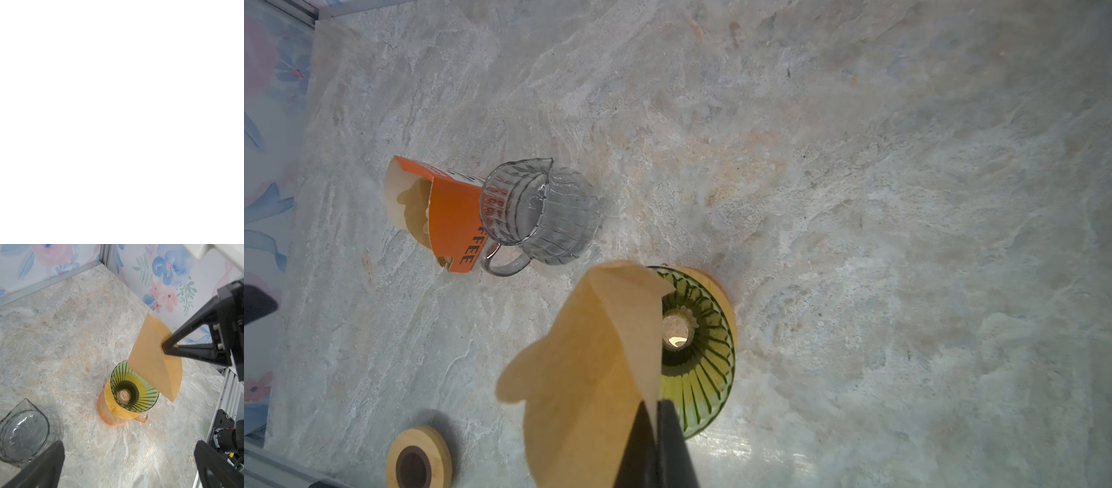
(1) How far must I push the gripper forward so the fingertips line up with the brown paper coffee filter at (152,358)? A rough figure will do. Spell it out.
Solution: Five inches.
(2) Operator check: the brown paper coffee filter at (152,358) left or right of TCP?
Solution: Right.
